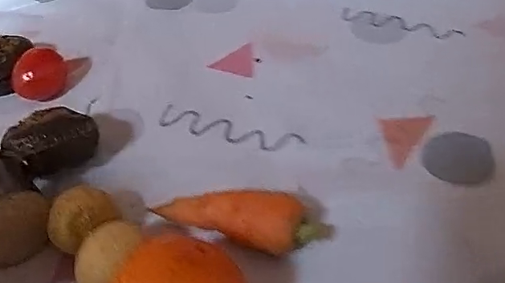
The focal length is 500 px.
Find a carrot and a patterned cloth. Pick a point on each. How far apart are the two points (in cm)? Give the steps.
Carrot: pixel (238, 215), depth ≈ 15.9 cm
Patterned cloth: pixel (475, 58), depth ≈ 20.9 cm
Offset in the image plane ≈ 13.8 cm
Depth offset = 20.9 - 15.9 = 5.0 cm
Straight-line distance = √(offset in the image plane² + depth offset²) = √(13.8² + 5.0²) = 14.7 cm
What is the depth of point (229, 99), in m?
0.221
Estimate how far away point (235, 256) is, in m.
0.166
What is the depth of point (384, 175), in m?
0.176
